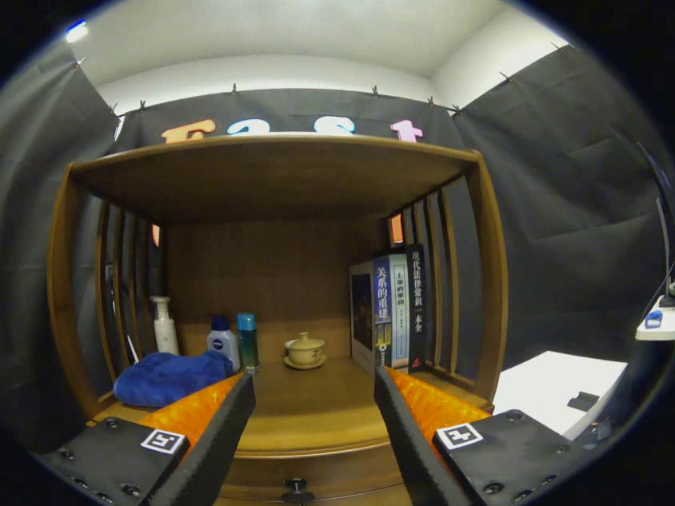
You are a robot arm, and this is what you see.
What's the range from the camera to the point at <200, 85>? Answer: Around 119.7 centimetres.
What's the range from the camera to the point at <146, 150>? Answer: Around 21.7 centimetres.
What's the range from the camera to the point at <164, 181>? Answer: Around 29.4 centimetres.
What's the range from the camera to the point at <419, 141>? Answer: Around 129.9 centimetres.
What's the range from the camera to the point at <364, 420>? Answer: Around 27.7 centimetres.
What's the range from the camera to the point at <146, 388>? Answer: Around 23.4 centimetres.
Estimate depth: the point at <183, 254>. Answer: I'd say 53.9 centimetres.
